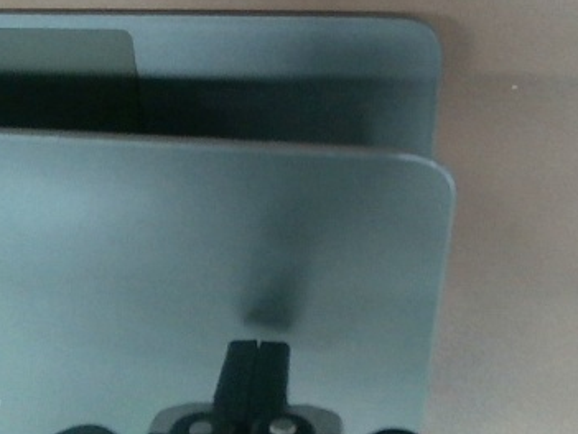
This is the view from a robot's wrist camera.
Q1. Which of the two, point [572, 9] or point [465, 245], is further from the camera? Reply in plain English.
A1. Between point [572, 9] and point [465, 245], the one lying at greater depth is point [465, 245].

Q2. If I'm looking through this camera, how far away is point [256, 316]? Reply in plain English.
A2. The depth of point [256, 316] is 16.2 cm.

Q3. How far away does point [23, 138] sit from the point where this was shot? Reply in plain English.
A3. In camera coordinates, point [23, 138] has a depth of 14.0 cm.

